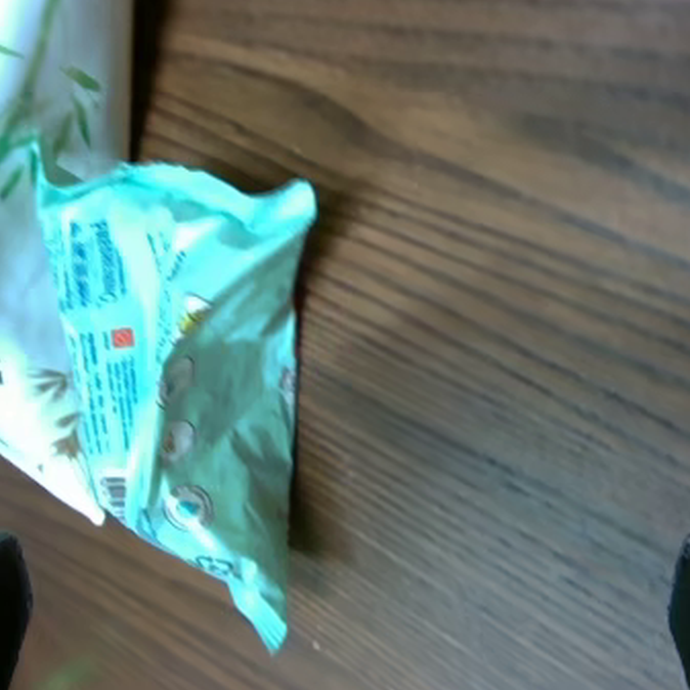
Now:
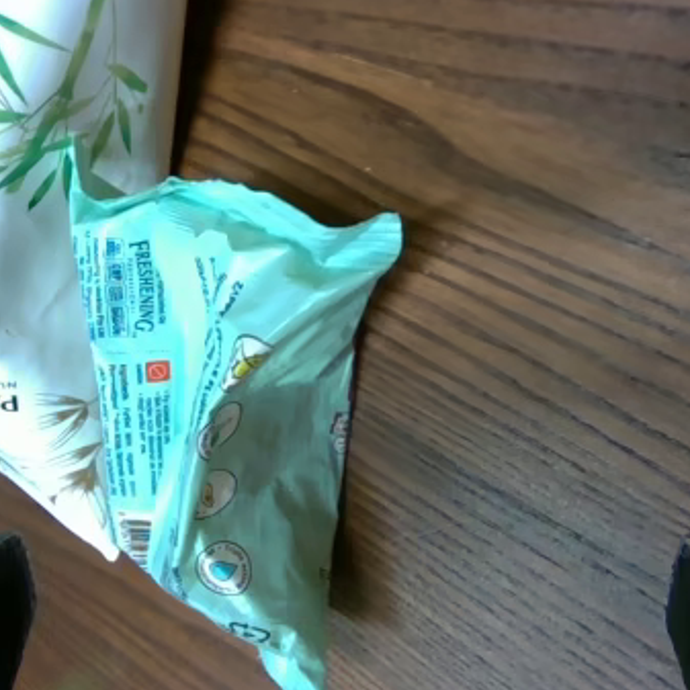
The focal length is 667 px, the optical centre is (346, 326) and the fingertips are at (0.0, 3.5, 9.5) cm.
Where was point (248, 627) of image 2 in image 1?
[213, 560]
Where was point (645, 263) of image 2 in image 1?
[528, 215]
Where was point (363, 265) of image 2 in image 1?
[283, 228]
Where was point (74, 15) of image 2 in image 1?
[29, 26]
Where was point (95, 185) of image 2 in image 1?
[58, 175]
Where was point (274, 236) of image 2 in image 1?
[212, 210]
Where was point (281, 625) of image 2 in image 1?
[242, 557]
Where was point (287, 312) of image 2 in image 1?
[223, 273]
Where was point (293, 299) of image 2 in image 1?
[228, 262]
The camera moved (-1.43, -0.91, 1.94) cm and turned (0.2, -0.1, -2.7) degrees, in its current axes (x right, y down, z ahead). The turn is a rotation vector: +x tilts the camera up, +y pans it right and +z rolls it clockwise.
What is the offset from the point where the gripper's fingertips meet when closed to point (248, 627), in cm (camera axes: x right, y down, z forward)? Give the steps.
Match in image 1: (213, 560)
Lens distortion: small
With the camera's turn undone = (213, 560) rotated by (-0.2, 0.1, 2.7) degrees = (203, 556)
Disparity in y = 556 - 627 = -71 px
Pixels from centre = 556 - 326 = 230 px
Depth = (focal length · move down - pixels from centre · move ahead) / disparity = (667 · (-0.91) - 230 · 1.94) / (-71) = (-606.97 - 446.2) / (-71) = -1053.17 / (-71) = 14.8 cm
Right of the camera = (x - centre x) · depth / focal length = (248 - 346) · 14.8 / 667 = -2.2 cm
Down from the camera = (y - centre y) · depth / focal length = (627 - 326) · 14.8 / 667 = 6.7 cm
From the fingertips = (right, down, depth) - fingertips = (-2.2, 6.7, 14.8) - (0.0, 3.5, 9.5) = (-2.2, 3.2, 5.3) cm
Is that point where the fingertips would close? no
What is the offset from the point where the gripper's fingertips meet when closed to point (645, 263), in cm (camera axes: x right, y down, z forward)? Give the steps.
Match in image 1: (528, 215)
Lens distortion: small
With the camera's turn undone = (528, 215) rotated by (-0.2, 0.1, 2.7) degrees = (534, 226)
Disparity in x = 534 - 645 = -111 px
Pixels from centre = 534 - 346 = 188 px
Depth = (focal length · move right - pixels from centre · move ahead) / disparity = (667 · (-1.43) - 188 · 1.94) / (-111) = (-953.81 - 364.72) / (-111) = -1318.53 / (-111) = 11.9 cm
Right of the camera = (x - centre x) · depth / focal length = (645 - 346) · 11.9 / 667 = 5.3 cm
Down from the camera = (y - centre y) · depth / focal length = (263 - 326) · 11.9 / 667 = -1.1 cm
From the fingertips = (right, down, depth) - fingertips = (5.3, -1.1, 11.9) - (0.0, 3.5, 9.5) = (5.3, -4.6, 2.4) cm
Is that point where the fingertips would close? no
